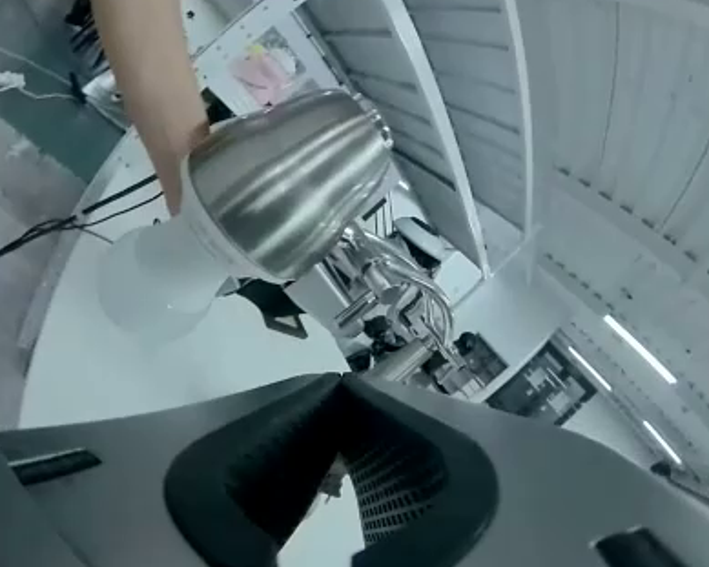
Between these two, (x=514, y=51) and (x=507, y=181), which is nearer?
(x=514, y=51)

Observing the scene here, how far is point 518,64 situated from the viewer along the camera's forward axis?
0.712m

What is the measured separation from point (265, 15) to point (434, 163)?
2.969 feet

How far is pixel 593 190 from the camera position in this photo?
203.7 cm

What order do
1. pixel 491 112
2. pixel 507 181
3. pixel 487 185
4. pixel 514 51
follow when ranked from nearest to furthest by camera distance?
1. pixel 514 51
2. pixel 491 112
3. pixel 507 181
4. pixel 487 185

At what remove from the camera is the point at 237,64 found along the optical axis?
0.527 m

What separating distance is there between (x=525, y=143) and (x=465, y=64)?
1.492 ft

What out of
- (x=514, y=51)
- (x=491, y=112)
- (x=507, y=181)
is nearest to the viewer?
(x=514, y=51)

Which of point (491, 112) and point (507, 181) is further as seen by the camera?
point (507, 181)

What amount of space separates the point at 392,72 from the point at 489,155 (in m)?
0.933

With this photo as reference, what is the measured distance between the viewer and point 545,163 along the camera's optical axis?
2.344 metres

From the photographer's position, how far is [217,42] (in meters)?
0.351

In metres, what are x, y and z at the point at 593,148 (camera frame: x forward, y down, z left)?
(1.694, -1.026, -2.020)

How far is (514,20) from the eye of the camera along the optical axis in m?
0.578

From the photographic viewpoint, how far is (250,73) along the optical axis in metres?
0.541

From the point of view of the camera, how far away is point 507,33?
62.6 centimetres

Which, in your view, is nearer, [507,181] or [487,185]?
[507,181]

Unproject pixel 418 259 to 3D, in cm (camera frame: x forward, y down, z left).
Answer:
(131.8, -11.1, -31.1)

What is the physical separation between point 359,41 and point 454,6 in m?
0.426

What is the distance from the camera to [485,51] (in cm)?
77.3

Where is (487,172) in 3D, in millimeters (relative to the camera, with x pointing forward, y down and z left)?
(1551, -680, -857)

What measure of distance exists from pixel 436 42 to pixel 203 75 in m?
1.104

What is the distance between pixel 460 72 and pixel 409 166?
546 mm
